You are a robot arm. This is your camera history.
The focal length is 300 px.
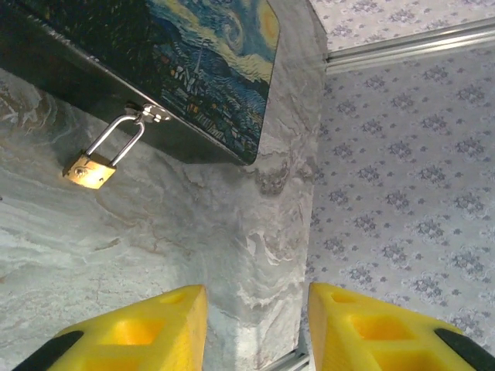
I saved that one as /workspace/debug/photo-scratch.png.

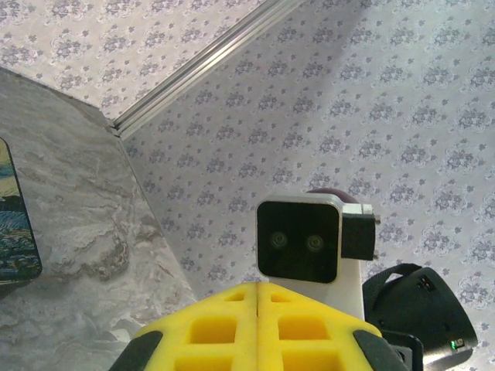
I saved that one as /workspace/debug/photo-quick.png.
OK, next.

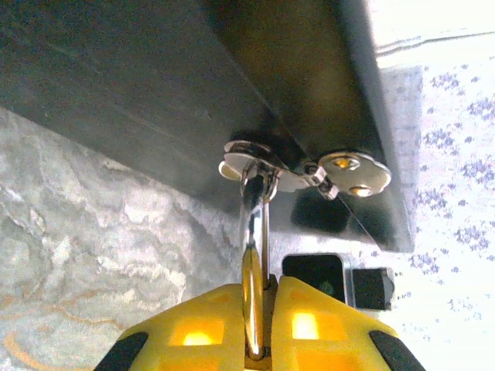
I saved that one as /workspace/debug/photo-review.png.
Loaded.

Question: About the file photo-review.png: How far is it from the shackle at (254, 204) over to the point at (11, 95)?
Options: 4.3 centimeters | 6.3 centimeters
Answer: 6.3 centimeters

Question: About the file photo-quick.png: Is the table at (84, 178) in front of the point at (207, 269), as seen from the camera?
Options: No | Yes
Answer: Yes

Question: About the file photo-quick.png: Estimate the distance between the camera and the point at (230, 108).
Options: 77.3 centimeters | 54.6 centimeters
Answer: 77.3 centimeters

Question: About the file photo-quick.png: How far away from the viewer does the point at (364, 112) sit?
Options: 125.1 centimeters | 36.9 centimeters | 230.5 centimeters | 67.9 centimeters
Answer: 67.9 centimeters

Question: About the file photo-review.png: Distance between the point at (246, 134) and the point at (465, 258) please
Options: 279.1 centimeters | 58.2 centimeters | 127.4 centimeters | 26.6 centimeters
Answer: 58.2 centimeters

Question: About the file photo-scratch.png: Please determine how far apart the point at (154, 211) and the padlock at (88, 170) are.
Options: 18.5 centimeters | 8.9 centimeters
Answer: 8.9 centimeters

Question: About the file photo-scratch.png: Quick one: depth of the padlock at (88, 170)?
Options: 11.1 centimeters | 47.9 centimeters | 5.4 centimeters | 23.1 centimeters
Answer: 23.1 centimeters

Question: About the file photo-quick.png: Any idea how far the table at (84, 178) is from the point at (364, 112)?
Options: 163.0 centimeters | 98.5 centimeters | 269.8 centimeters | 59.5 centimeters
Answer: 59.5 centimeters

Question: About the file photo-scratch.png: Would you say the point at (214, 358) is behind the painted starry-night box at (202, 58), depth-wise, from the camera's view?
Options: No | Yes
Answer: Yes

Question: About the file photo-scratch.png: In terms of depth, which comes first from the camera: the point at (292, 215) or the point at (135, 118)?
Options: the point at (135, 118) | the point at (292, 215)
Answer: the point at (135, 118)

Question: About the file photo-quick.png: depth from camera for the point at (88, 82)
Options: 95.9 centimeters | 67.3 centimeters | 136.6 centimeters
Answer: 67.3 centimeters

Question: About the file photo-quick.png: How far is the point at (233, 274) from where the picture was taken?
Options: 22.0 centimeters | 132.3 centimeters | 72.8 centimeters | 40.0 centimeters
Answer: 72.8 centimeters

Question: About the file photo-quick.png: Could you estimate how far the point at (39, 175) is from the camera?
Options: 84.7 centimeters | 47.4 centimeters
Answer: 47.4 centimeters

